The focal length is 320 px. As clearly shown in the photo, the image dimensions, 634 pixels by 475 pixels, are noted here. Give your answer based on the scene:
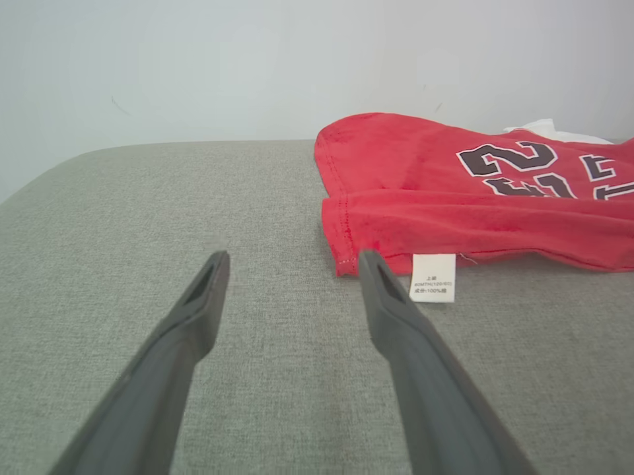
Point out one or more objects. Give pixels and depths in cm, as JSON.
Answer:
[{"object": "label", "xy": [432, 278], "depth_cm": 20.5}]

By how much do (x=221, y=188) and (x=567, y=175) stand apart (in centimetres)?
32.3

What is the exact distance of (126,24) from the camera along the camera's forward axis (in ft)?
1.610

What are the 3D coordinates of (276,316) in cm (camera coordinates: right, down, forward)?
(-2.5, 4.8, 19.2)

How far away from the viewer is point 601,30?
1.795ft

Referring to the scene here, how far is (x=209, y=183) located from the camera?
31.5 centimetres

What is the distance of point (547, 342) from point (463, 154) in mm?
206

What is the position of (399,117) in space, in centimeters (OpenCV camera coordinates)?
(9.5, -13.8, 38.2)

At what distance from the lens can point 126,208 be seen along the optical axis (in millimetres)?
280

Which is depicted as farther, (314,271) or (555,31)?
(555,31)

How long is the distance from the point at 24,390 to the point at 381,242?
8.97 inches

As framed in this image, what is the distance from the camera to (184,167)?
1.148ft

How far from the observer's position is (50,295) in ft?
0.653

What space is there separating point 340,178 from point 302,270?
12.7 centimetres

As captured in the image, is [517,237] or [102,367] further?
[517,237]

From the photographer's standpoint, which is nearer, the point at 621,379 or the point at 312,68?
the point at 621,379

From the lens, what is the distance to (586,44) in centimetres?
55.9

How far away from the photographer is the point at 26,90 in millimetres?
521
